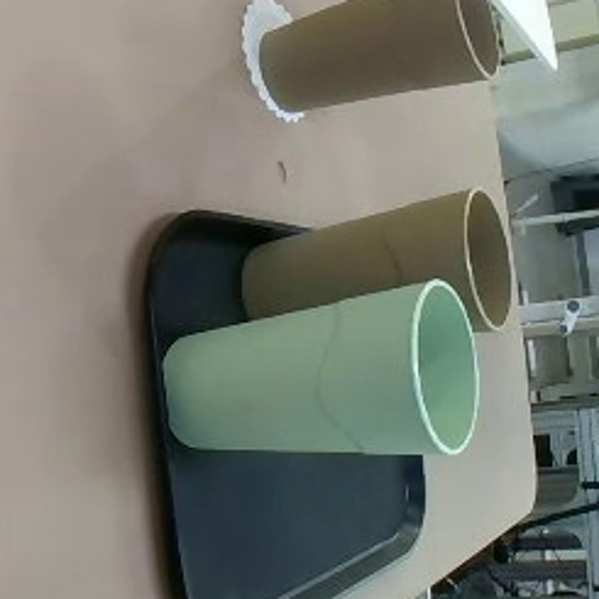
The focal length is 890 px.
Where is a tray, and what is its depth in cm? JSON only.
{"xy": [275, 534], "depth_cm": 57.2}
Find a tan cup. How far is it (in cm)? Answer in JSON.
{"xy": [421, 33], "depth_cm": 54.3}
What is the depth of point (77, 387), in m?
0.426
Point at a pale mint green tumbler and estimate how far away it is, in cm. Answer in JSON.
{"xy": [372, 375], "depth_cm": 40.8}
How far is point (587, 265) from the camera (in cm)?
493.8
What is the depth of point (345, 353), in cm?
41.6
